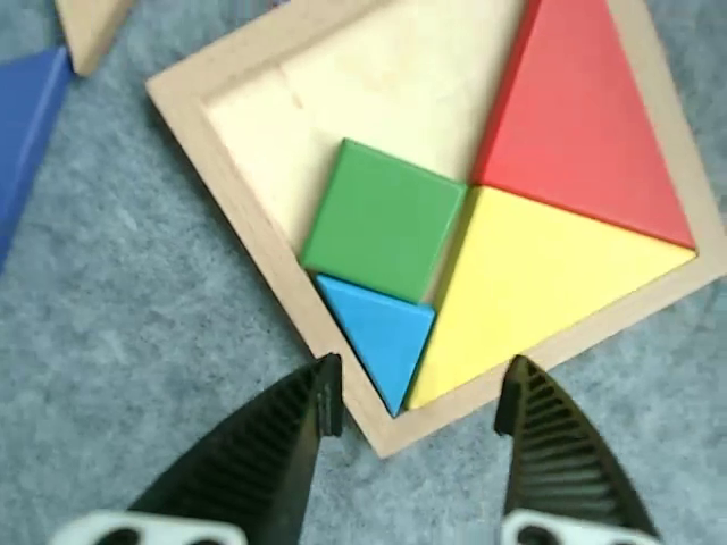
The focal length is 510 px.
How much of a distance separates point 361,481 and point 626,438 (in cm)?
8.8

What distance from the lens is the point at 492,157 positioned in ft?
0.438

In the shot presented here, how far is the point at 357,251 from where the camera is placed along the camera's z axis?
0.135 metres

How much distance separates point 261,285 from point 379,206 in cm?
4.2

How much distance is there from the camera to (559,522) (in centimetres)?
7.4

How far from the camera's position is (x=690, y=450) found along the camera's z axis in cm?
17.3

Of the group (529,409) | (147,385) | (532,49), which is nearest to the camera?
(529,409)

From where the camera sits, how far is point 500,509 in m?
0.170

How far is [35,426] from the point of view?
5.81 inches

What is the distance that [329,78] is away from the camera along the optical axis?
132mm

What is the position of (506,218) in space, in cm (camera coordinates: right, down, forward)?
(3.5, -1.5, 13.9)

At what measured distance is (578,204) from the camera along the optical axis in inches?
5.49

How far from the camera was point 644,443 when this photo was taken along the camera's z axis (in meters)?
0.171

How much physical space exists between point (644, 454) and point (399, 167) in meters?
0.128

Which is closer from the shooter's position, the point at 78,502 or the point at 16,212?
the point at 16,212

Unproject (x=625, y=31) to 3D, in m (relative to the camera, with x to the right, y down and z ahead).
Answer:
(0.063, -0.062, 0.131)

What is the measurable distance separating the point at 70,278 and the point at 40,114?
0.044m

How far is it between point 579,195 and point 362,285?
63 millimetres

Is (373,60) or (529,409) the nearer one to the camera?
(529,409)

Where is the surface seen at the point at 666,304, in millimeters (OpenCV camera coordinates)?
(85, 9, 151)

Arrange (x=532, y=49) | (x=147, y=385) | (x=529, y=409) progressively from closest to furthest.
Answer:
(x=529, y=409), (x=532, y=49), (x=147, y=385)
